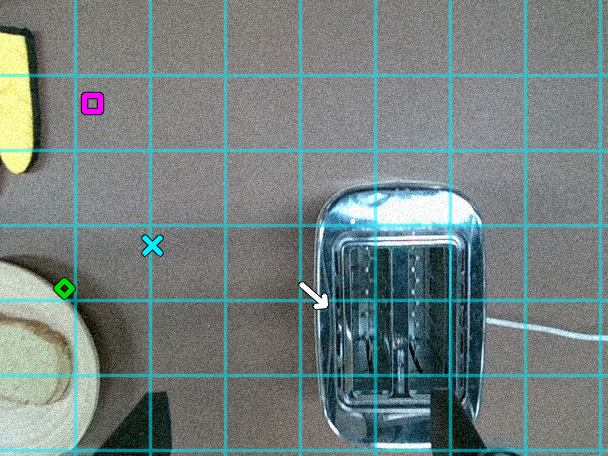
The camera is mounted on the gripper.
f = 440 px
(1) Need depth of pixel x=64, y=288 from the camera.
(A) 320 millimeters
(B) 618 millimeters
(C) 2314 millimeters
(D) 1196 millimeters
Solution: (B)
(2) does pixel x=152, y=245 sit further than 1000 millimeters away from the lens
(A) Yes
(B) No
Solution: (B)
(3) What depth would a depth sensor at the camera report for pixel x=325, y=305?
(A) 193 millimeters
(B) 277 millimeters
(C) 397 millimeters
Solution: (C)
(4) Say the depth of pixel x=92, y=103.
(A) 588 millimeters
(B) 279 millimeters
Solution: (A)
